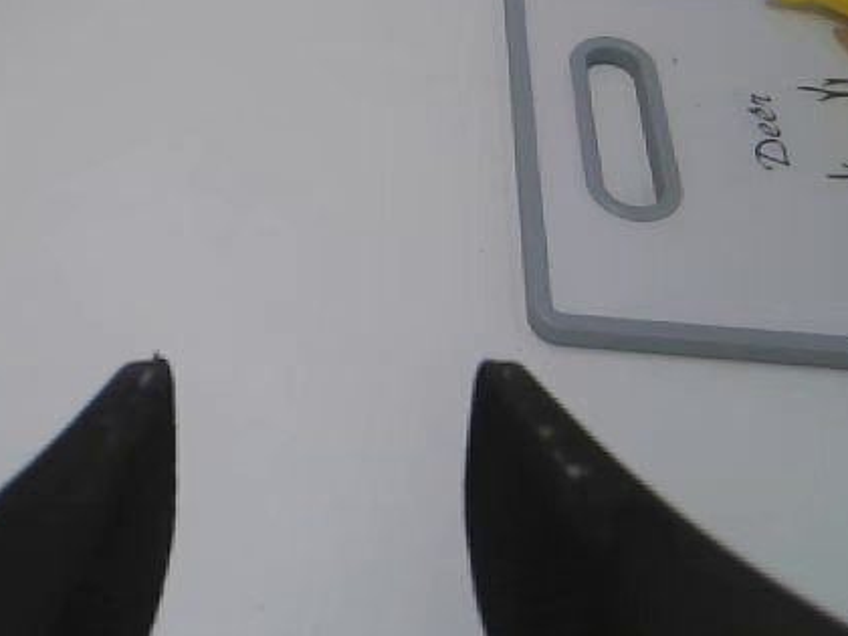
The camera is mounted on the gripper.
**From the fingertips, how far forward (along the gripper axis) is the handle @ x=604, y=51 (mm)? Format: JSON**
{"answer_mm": 376}

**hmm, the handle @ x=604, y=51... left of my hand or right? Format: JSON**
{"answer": "right"}

